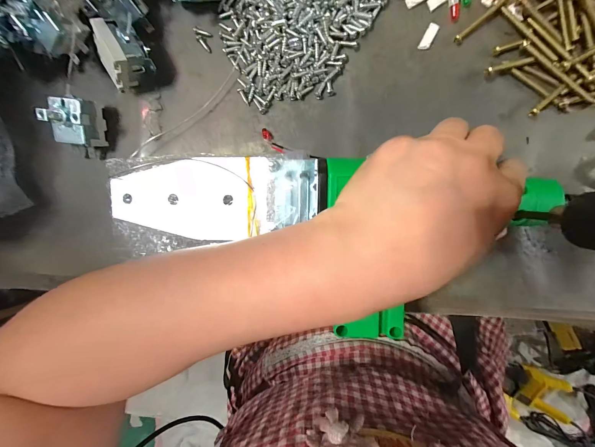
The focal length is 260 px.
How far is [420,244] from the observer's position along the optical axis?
11.6 cm

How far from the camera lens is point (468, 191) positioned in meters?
0.117

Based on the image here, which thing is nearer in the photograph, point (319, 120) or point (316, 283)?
point (316, 283)

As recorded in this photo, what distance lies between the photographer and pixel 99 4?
184 millimetres

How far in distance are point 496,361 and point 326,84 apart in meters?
0.387

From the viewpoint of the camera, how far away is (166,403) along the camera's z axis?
1.014 metres

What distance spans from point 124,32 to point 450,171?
232mm

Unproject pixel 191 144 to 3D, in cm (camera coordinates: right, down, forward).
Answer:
(-8.8, -6.5, 21.6)

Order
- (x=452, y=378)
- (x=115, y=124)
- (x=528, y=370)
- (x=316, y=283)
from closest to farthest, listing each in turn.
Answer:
(x=316, y=283) → (x=115, y=124) → (x=452, y=378) → (x=528, y=370)

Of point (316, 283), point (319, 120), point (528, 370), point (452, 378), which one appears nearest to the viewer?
point (316, 283)

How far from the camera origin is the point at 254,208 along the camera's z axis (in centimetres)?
18.3

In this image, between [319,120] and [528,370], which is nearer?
[319,120]

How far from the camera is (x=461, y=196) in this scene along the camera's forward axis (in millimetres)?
117

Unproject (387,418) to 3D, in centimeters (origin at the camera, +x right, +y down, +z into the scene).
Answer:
(6.0, 12.9, 17.2)

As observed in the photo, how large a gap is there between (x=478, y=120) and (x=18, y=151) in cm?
39.8

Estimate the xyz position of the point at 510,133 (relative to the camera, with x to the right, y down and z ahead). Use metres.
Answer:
(0.156, -0.065, 0.190)

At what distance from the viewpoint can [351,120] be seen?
0.204 m

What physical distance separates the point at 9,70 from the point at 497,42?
0.388 m

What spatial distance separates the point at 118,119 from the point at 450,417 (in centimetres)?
35.5

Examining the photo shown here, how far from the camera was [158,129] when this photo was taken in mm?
219

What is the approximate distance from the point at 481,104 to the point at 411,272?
0.516 feet

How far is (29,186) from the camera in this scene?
0.801ft
